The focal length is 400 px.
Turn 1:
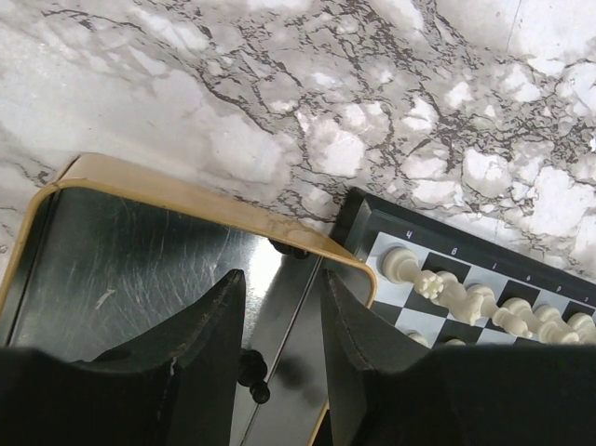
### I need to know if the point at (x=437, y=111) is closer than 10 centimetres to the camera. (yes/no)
no

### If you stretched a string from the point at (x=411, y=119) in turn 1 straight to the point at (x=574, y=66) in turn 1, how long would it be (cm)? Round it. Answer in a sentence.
A string stretched from the point at (x=411, y=119) in turn 1 to the point at (x=574, y=66) in turn 1 would measure 11 centimetres.

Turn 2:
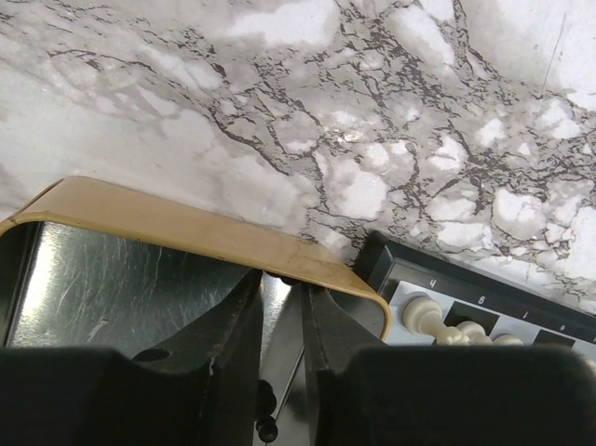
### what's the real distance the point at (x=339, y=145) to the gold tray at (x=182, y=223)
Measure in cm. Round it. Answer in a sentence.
The Euclidean distance from the point at (x=339, y=145) to the gold tray at (x=182, y=223) measures 7 centimetres.

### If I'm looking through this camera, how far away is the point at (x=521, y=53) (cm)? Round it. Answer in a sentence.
The camera depth at the point at (x=521, y=53) is 18 centimetres.

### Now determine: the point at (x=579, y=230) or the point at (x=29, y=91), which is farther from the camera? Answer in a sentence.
Comparing the point at (x=29, y=91) and the point at (x=579, y=230), the more distant object is the point at (x=579, y=230).

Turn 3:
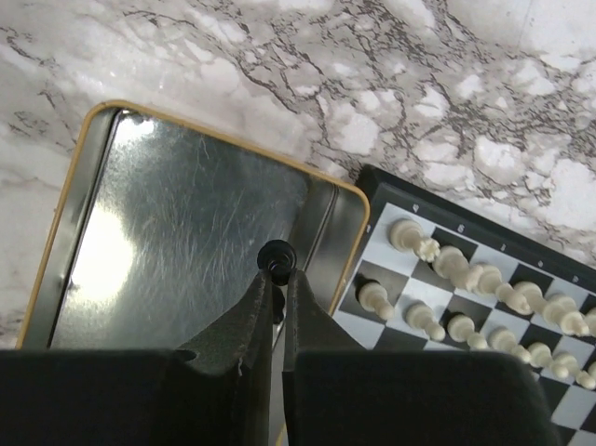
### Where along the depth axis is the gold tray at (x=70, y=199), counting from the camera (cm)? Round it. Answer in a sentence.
The distance between the lens and the gold tray at (x=70, y=199) is 19 centimetres.

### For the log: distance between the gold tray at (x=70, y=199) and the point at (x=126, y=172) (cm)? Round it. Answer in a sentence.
Measured point to point, the gold tray at (x=70, y=199) and the point at (x=126, y=172) are 3 centimetres apart.

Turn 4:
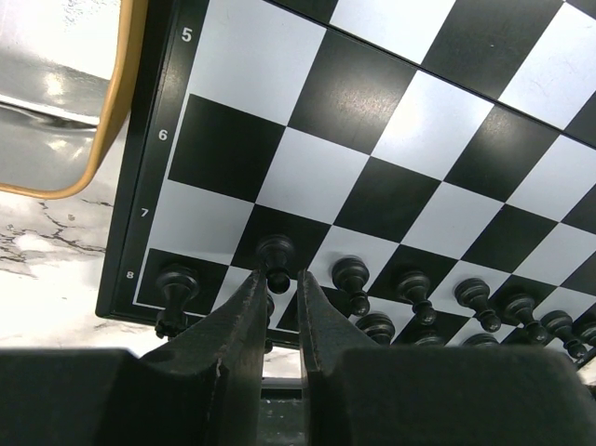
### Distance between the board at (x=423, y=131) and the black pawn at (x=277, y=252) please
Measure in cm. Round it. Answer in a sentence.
The distance separating the board at (x=423, y=131) and the black pawn at (x=277, y=252) is roughly 7 centimetres.

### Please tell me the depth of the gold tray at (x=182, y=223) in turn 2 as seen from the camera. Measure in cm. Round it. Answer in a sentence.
The distance from the camera to the gold tray at (x=182, y=223) in turn 2 is 13 centimetres.

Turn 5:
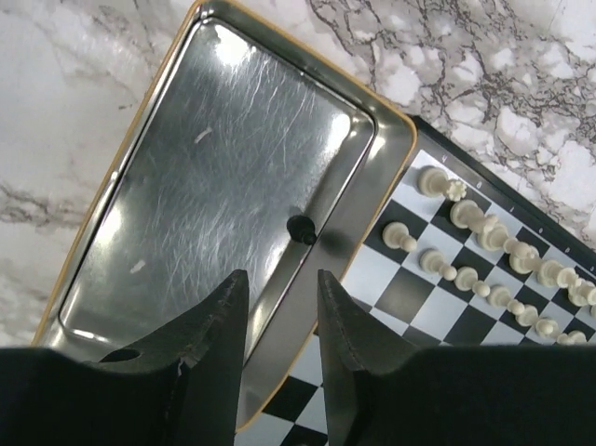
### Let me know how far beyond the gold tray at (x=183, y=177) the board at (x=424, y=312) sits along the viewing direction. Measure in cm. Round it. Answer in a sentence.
The distance from the camera to the board at (x=424, y=312) exceeds that to the gold tray at (x=183, y=177) by 5 centimetres.

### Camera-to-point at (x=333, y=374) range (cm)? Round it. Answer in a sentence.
Seen from the camera, the point at (x=333, y=374) lies at a depth of 8 centimetres.

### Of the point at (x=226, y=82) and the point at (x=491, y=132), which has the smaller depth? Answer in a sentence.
Weighing the point at (x=226, y=82) against the point at (x=491, y=132) for camera distance, the nearer is the point at (x=226, y=82).

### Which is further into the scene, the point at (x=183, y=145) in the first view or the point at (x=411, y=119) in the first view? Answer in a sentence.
Comparing how far the point at (x=183, y=145) in the first view and the point at (x=411, y=119) in the first view are from the camera, the farther is the point at (x=411, y=119) in the first view.

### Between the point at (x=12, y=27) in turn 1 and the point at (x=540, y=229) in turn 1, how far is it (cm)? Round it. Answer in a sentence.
The point at (x=12, y=27) in turn 1 lies at a distance from the point at (x=540, y=229) in turn 1 of about 28 centimetres.

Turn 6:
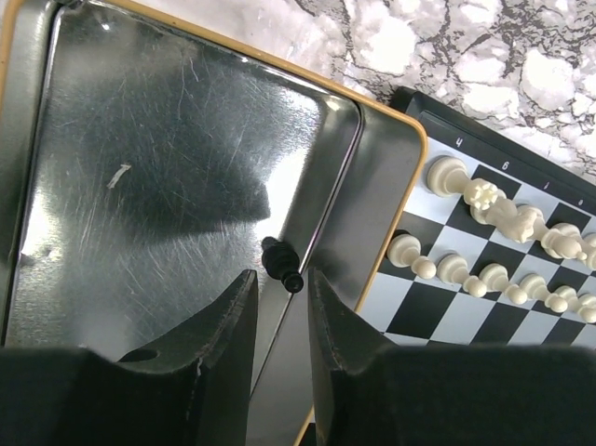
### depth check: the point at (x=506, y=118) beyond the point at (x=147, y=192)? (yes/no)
yes

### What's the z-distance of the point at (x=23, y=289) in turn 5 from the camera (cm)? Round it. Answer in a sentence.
The point at (x=23, y=289) in turn 5 lies at roughly 22 centimetres from the camera.

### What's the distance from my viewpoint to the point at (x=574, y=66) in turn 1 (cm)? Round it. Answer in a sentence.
Seen from the camera, the point at (x=574, y=66) in turn 1 lies at a depth of 22 centimetres.

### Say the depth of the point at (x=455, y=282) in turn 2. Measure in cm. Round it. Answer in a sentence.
The point at (x=455, y=282) in turn 2 lies at roughly 18 centimetres from the camera.

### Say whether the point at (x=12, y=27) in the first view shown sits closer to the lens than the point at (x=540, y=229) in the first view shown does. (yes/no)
yes

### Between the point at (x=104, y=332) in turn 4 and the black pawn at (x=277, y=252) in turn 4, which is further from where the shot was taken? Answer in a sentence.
Depth comparison of the black pawn at (x=277, y=252) in turn 4 and the point at (x=104, y=332) in turn 4: the farther is the point at (x=104, y=332) in turn 4.

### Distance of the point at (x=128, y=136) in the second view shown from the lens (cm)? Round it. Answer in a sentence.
From where the picture was taken, the point at (x=128, y=136) in the second view shown is about 14 centimetres away.

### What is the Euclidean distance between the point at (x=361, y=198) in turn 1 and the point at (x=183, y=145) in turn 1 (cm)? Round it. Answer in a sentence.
In the real scene, the point at (x=361, y=198) in turn 1 and the point at (x=183, y=145) in turn 1 are separated by 8 centimetres, point to point.

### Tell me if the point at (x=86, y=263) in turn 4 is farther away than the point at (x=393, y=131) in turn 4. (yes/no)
yes

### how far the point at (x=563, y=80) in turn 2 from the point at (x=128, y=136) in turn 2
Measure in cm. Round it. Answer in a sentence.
Going straight from the point at (x=563, y=80) in turn 2 to the point at (x=128, y=136) in turn 2 covers 19 centimetres.

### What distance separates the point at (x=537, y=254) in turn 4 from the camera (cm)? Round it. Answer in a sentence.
Seen from the camera, the point at (x=537, y=254) in turn 4 lies at a depth of 18 centimetres.

